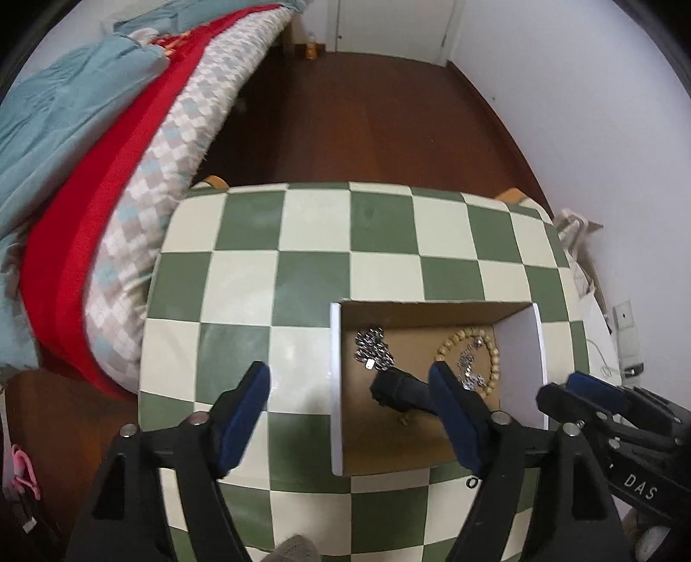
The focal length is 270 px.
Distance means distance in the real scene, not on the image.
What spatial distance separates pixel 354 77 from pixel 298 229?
5.031 ft

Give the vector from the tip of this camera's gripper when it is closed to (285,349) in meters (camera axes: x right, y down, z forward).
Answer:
(-0.057, 0.018, 0.108)

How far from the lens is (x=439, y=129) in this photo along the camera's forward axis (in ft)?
3.498

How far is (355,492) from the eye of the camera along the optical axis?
19.6cm

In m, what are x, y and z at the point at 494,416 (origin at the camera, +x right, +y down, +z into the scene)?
(0.050, 0.042, 0.073)

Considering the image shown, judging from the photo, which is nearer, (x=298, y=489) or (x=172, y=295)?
(x=298, y=489)

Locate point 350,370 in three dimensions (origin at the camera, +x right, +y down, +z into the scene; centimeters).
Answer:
(0.2, 7.0, 23.5)

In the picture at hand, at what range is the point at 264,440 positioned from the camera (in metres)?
0.207

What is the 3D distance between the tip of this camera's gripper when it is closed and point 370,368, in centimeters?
11.2

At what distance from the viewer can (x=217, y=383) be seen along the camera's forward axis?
221 millimetres

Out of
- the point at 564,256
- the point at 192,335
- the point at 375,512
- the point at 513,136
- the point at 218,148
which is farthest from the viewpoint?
the point at 513,136

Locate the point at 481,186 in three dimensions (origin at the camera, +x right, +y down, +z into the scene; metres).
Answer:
(0.566, -0.450, 0.957)

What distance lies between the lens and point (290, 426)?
0.704 feet

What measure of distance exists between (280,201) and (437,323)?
0.220m

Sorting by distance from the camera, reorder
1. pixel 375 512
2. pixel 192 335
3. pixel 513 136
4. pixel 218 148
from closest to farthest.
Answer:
pixel 375 512 < pixel 192 335 < pixel 218 148 < pixel 513 136

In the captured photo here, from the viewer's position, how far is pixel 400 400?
0.618ft

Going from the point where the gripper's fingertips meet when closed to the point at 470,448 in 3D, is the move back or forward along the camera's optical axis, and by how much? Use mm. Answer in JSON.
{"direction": "back", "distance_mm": 61}

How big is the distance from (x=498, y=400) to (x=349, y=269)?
0.213m

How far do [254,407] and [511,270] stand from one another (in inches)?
12.64

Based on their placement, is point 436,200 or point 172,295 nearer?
point 172,295

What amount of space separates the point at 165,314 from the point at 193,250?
0.080 m

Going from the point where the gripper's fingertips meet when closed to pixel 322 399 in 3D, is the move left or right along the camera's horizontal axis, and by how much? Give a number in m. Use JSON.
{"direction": "left", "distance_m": 0.023}

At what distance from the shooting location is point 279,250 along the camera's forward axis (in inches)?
10.69

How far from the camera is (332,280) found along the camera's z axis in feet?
0.870

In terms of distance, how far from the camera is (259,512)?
17.9 cm

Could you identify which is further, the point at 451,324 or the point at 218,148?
the point at 218,148

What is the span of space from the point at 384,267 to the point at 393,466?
190mm
